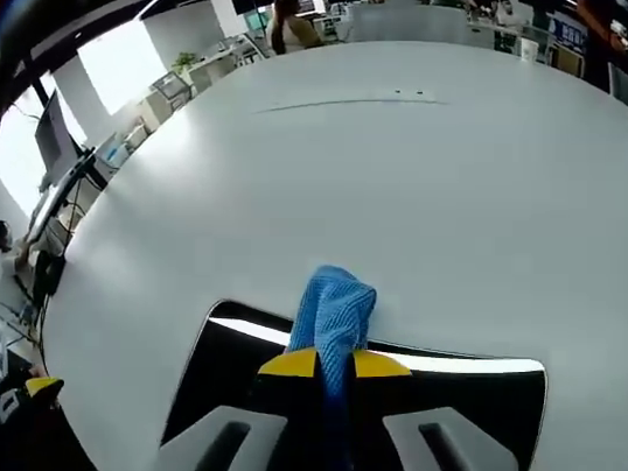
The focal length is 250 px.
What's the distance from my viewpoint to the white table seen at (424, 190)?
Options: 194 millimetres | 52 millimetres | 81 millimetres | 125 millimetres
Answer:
194 millimetres
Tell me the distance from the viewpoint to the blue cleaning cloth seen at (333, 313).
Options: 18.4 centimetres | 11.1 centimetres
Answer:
11.1 centimetres
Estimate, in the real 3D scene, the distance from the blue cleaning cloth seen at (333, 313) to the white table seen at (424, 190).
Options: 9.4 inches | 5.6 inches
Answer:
5.6 inches
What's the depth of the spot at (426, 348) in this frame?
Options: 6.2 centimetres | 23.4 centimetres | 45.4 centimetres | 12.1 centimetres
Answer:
12.1 centimetres
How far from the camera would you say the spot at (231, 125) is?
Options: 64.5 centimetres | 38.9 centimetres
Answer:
38.9 centimetres
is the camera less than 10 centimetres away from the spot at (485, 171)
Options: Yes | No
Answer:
No
